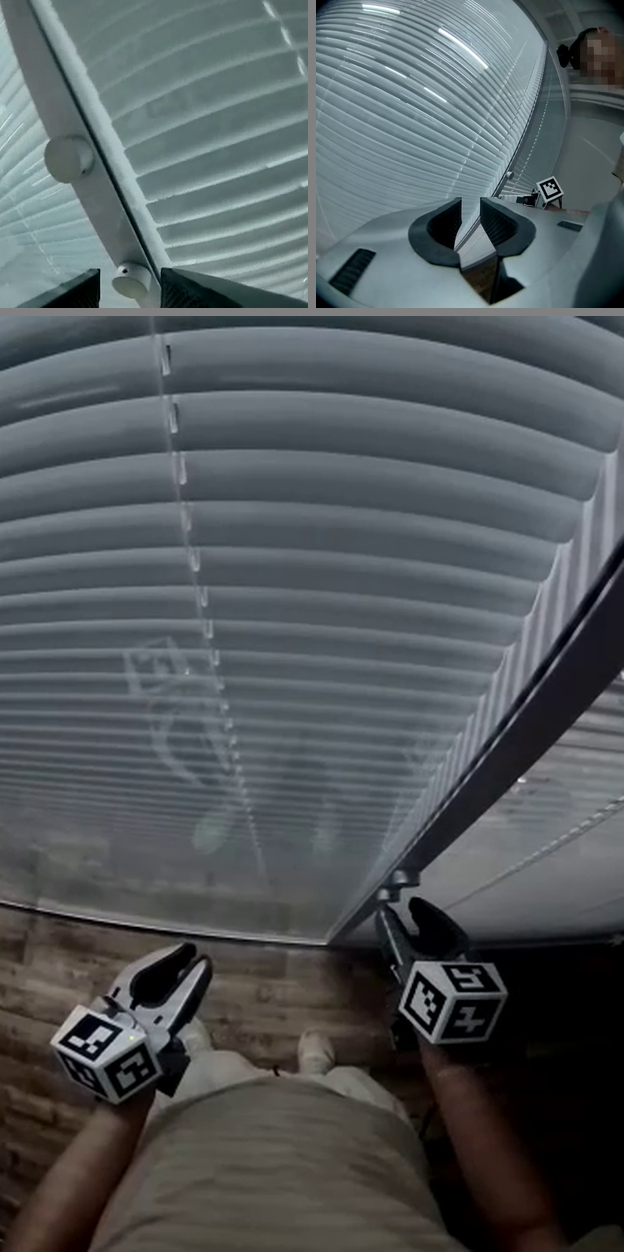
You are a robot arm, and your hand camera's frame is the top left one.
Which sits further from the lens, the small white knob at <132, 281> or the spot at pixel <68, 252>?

The spot at pixel <68, 252> is more distant.

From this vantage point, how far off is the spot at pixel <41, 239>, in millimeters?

It's 159 millimeters away.

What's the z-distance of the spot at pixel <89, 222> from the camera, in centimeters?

Depth: 13.4 centimeters.

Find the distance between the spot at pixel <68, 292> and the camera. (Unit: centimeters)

Around 4.6 centimeters.

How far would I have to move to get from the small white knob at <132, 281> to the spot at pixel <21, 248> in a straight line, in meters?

Best guess: 0.231 meters.

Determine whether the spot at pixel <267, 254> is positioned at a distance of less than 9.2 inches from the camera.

yes

